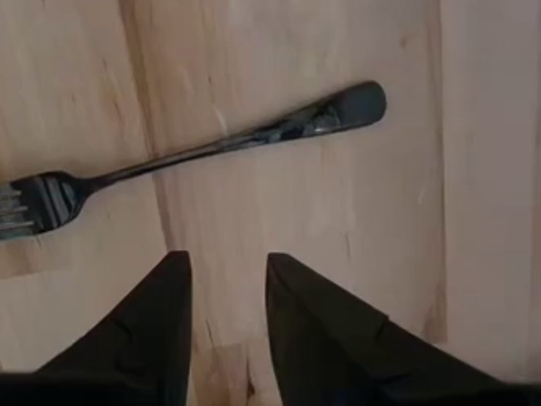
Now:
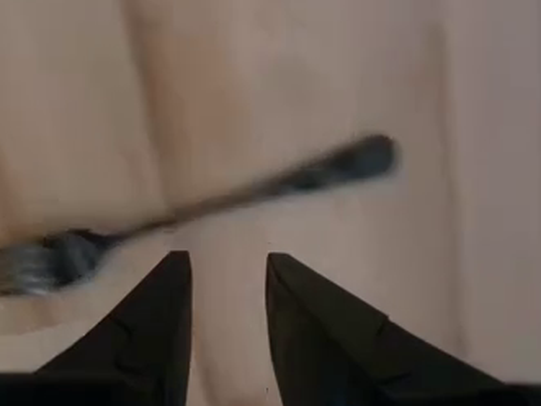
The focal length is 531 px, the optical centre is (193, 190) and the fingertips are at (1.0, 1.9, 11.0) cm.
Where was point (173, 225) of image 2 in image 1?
[155, 171]
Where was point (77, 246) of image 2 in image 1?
[57, 190]
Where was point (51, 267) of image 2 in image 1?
[29, 212]
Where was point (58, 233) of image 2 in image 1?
[35, 176]
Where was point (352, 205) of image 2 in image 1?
[338, 153]
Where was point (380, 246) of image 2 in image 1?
[365, 196]
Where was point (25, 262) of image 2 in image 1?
[2, 206]
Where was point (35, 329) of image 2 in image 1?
[13, 276]
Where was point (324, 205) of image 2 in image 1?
[311, 152]
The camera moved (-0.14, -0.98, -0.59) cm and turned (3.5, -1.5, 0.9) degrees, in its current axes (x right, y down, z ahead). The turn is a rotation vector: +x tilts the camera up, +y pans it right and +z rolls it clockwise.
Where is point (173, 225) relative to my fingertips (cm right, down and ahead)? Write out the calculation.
Same point in image 1: (155, 171)
Lens distortion: small
Corrected for the turn = (155, 171) rotated by (-3.5, 1.5, -0.9) degrees = (169, 204)
Parallax in y = 204 - 225 = -21 px
Pixels from centre = 204 - 190 = 14 px
Depth = (focal length × move down - pixels from centre × move ahead) / parallax = (531 × (-0.98) - 14 × (-0.59)) / (-21) = (-520.38 - (-8.26)) / (-21) = -512.12 / (-21) = 24.4 cm
Right of the camera = (x - centre x) × depth / focal length = (173 - 193) × 24.4 / 531 = -0.9 cm
Down from the camera = (y - centre y) × depth / focal length = (225 - 190) × 24.4 / 531 = 1.6 cm
From the fingertips = (right, down, depth) - fingertips = (-0.9, 1.6, 24.4) - (1.0, 1.9, 11.0) = (-1.9, -0.3, 13.4) cm
Would the fingertips close on that exact spot? no
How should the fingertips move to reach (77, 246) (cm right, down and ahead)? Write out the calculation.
Same point in image 1: (57, 190)
Lens distortion: small
Corrected for the turn = (57, 190) rotated by (-3.5, 1.5, -0.9) degrees = (72, 224)
Parallax in y = 224 - 246 = -22 px
Pixels from centre = 224 - 190 = 34 px
Depth = (focal length × move down - pixels from centre × move ahead) / parallax = (531 × (-0.98) - 34 × (-0.59)) / (-22) = (-520.38 - (-20.06)) / (-22) = -500.32 / (-22) = 22.7 cm
Right of the camera = (x - centre x) × depth / focal length = (77 - 193) × 22.7 / 531 = -5.0 cm
Down from the camera = (y - centre y) × depth / focal length = (246 - 190) × 22.7 / 531 = 2.4 cm
From the fingertips = (right, down, depth) - fingertips = (-5.0, 2.4, 22.7) - (1.0, 1.9, 11.0) = (-6.0, 0.5, 11.7) cm
Would the fingertips close on that exact spot? no
